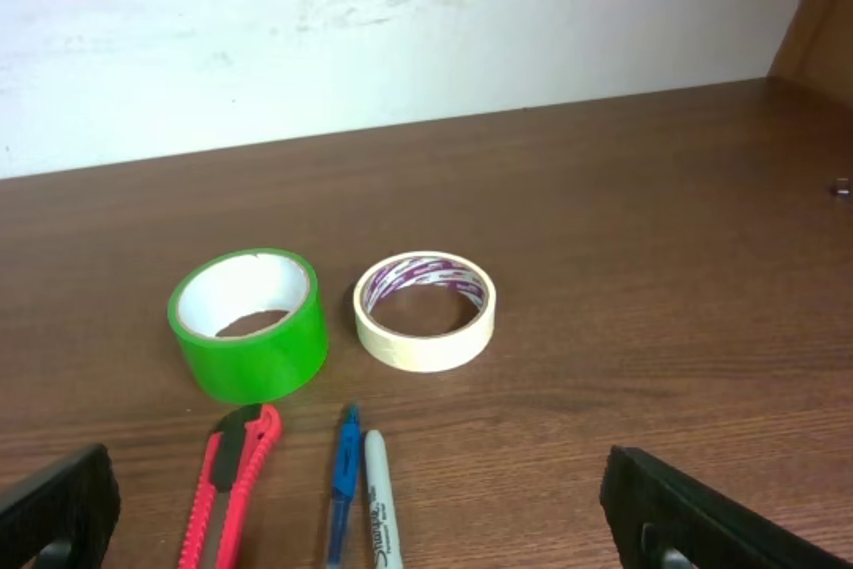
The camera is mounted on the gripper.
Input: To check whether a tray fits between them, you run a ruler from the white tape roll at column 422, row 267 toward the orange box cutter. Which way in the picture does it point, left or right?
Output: left
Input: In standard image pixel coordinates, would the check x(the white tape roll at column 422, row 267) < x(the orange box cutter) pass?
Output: no
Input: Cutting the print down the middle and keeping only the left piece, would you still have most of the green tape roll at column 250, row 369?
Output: yes
